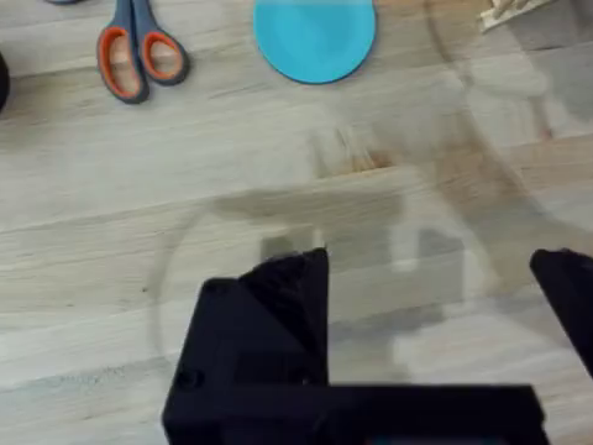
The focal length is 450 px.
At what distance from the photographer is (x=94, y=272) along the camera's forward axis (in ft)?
1.41

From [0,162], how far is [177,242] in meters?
0.17

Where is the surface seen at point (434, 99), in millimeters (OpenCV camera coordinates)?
(134, -120, 430)

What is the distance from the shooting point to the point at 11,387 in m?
0.43

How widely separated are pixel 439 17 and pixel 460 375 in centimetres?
34.8

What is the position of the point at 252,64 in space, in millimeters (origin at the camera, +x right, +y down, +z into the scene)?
(-41, -149, 432)

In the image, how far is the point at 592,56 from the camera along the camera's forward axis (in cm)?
43.0

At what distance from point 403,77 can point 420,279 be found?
0.646 ft

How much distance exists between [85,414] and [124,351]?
0.218 feet

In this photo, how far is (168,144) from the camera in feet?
1.41

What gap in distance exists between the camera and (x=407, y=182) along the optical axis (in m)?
0.43

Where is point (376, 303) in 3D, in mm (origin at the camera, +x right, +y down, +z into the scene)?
(77, 78, 427)

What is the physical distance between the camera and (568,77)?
1.410 feet

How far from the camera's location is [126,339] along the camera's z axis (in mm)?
428

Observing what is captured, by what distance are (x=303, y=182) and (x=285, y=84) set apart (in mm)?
94

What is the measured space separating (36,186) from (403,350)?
37.5 centimetres

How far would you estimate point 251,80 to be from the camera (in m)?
0.43

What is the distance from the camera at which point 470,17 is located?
0.43m
